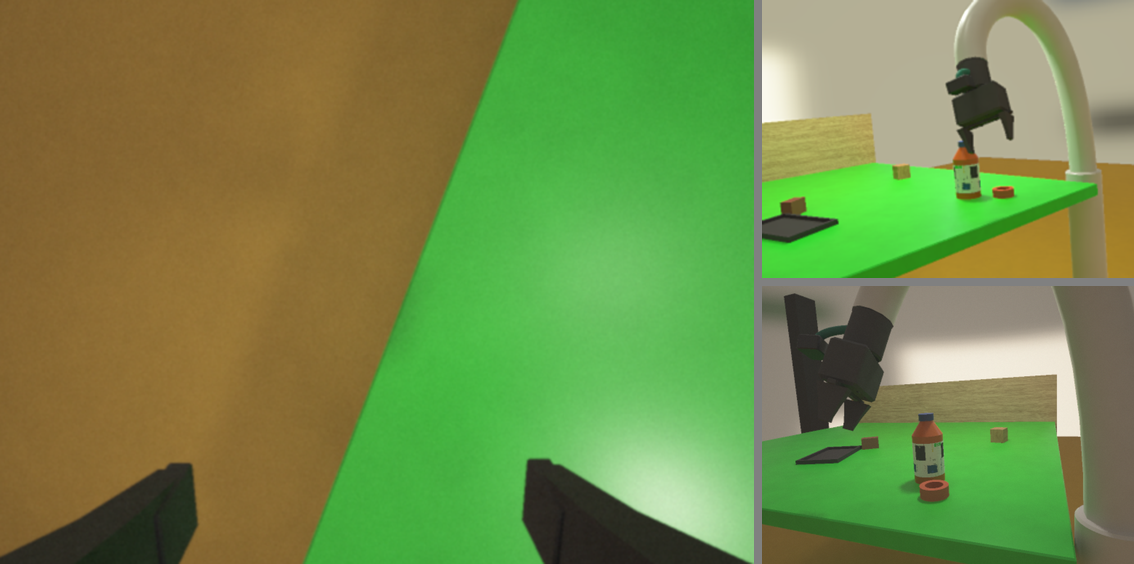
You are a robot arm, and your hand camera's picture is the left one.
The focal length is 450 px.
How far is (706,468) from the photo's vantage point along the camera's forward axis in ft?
0.67

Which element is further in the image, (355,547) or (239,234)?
(239,234)

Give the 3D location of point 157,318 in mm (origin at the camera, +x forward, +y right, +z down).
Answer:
(1141, -560, 94)

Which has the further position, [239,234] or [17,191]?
[17,191]

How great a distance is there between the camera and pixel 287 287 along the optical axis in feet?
3.48

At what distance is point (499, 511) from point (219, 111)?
46.70 inches

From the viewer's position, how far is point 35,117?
4.341ft

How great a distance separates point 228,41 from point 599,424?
50.67 inches

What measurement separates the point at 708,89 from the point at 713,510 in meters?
0.20

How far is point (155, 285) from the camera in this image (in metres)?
1.15

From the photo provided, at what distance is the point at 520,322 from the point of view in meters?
0.23

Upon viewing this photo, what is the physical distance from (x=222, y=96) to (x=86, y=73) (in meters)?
0.47

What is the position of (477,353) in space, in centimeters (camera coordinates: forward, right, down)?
(23.3, 5.2, 3.7)

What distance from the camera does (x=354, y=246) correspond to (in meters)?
1.03

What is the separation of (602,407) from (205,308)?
1.04 meters

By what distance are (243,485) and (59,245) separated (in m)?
0.84

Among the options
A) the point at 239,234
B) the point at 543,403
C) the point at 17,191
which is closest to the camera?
the point at 543,403

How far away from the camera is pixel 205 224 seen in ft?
3.73

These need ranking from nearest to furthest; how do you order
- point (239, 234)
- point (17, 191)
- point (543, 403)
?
point (543, 403)
point (239, 234)
point (17, 191)

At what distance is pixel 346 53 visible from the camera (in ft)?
3.58

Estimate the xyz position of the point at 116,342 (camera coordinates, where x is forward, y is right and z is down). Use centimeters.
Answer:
(116.4, -68.1, 15.6)

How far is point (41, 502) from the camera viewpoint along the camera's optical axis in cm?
116.7
